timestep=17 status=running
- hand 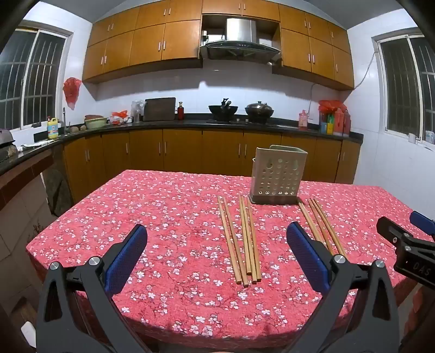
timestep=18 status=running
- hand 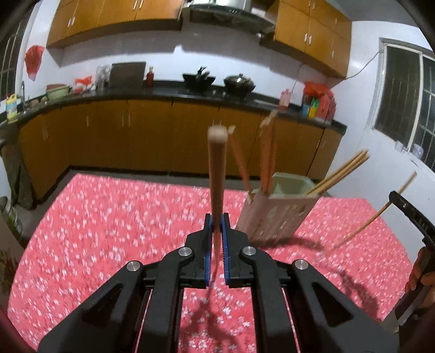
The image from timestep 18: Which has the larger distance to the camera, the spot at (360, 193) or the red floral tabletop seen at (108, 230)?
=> Probably the spot at (360, 193).
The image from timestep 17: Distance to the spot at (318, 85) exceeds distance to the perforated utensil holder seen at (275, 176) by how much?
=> By about 1.39 m.
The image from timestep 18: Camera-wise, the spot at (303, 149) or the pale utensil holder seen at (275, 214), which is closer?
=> The pale utensil holder seen at (275, 214) is closest.
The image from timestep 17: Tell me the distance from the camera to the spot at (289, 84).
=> It's roughly 1.81 m from the lens.
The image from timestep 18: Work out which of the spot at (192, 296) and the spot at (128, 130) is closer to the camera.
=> Looks like the spot at (192, 296).
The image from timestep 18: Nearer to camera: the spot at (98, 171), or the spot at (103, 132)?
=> The spot at (103, 132) is nearer the lens.
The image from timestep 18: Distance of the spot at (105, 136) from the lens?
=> Depth: 1.20 m.
